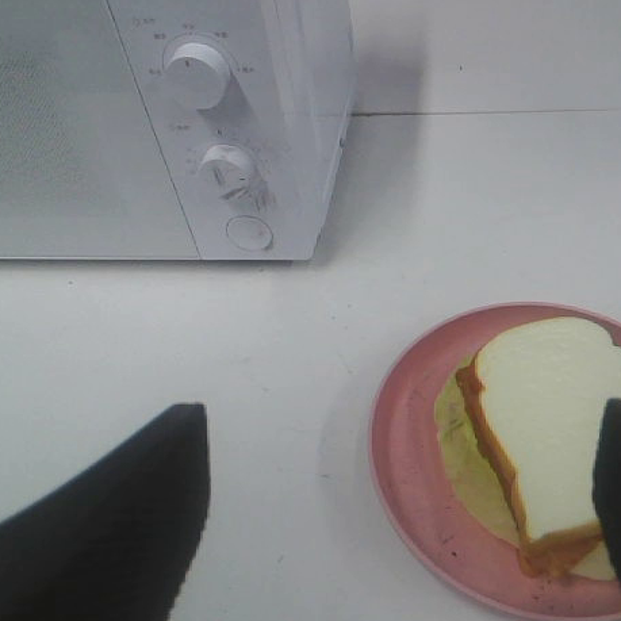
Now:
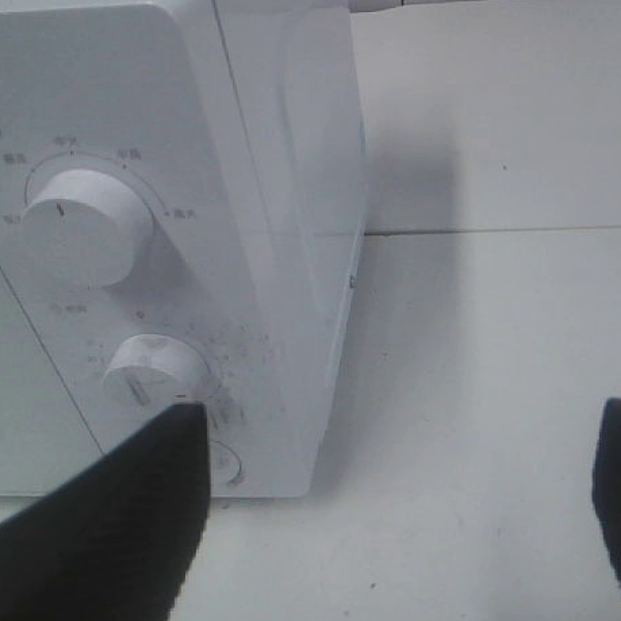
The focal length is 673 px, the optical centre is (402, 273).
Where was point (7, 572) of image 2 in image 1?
on the gripper
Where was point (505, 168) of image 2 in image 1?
[461, 68]
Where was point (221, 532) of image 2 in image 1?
[259, 284]
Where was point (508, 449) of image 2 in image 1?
[438, 243]
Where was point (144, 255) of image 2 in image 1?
[225, 94]
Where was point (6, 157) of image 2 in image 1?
[155, 35]
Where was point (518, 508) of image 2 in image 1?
[440, 271]
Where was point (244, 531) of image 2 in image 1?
[273, 281]
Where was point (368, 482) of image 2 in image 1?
[349, 259]
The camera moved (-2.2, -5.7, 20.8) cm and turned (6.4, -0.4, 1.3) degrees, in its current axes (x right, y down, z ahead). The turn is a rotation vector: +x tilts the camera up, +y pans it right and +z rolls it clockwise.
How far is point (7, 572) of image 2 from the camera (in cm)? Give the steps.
Same point in image 1: it moves with the camera, so can't triangulate
Depth ≈ 6.8 cm
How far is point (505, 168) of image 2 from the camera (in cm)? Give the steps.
Same point in image 1: (461, 68)
Lens distortion: small
With the camera's turn undone = (461, 68) rotated by (-6.4, 0.4, -1.3) degrees = (460, 146)
Disparity in x = 460 - 505 = -45 px
Pixels from centre = 460 - 402 = 58 px
Depth = (focal length * move right - pixels from centre * move ahead) / disparity = (673 * (-2.2) - 58 * 20.8) / (-45) = (-1480.6 - 1206.4) / (-45) = -2687 / (-45) = 59.7 cm
